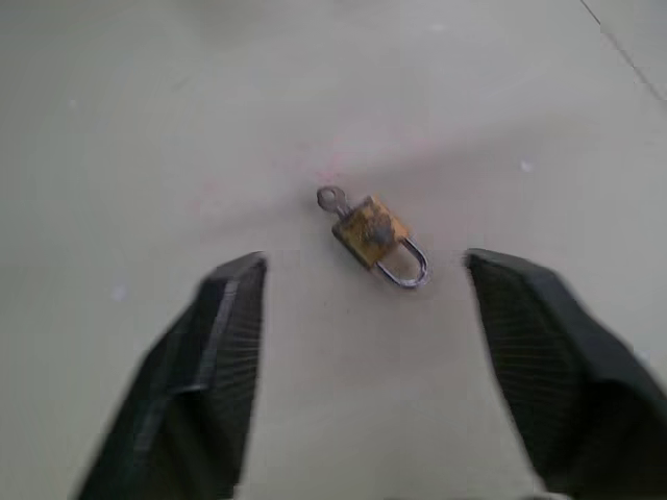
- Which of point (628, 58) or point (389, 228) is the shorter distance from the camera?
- Going with point (389, 228).
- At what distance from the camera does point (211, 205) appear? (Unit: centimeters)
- It's roughly 17.0 cm from the lens.
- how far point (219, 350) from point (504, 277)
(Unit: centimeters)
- They're about 5.6 cm apart.
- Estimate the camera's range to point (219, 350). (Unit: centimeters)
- Depth: 6.6 cm.
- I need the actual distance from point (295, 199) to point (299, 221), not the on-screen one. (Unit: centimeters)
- Around 1.1 cm, point to point.
